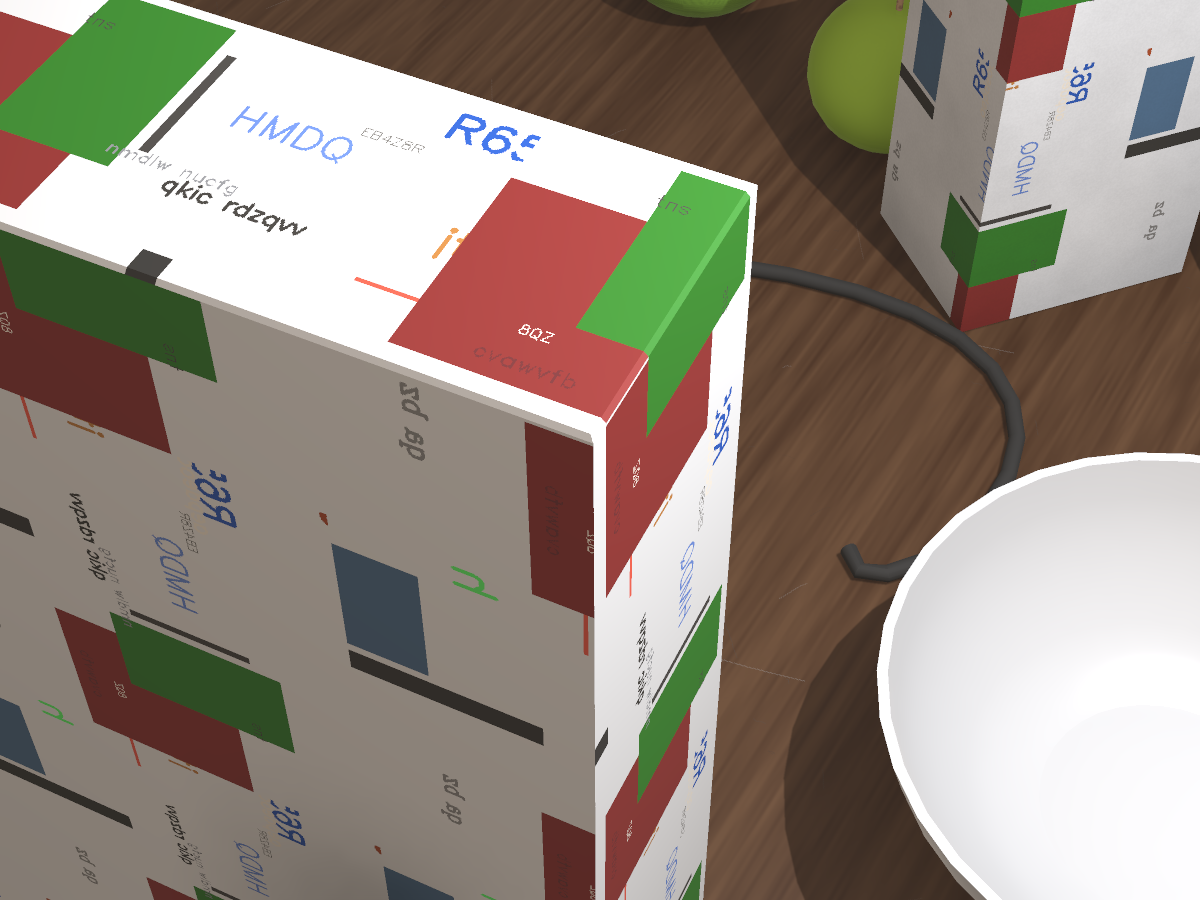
What is the depth value of the spot at (487, 588)? Give it in centimetres. No need to be exact.
32 cm
The spot at (630, 82) and the spot at (988, 769): which one is nearer to the camera?
The spot at (988, 769)
Calculate the distance from the spot at (630, 82) to the spot at (711, 375). Give it in centimetres. No need to be exact.
50 cm
Which is the far one, the spot at (711, 375) or the spot at (1146, 629)?
The spot at (1146, 629)
